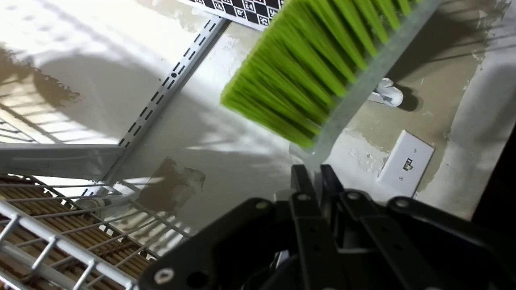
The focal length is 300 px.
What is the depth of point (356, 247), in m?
0.11
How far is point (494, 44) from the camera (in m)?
0.59
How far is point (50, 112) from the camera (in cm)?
50.1
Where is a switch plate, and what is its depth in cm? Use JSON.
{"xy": [404, 169], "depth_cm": 53.3}
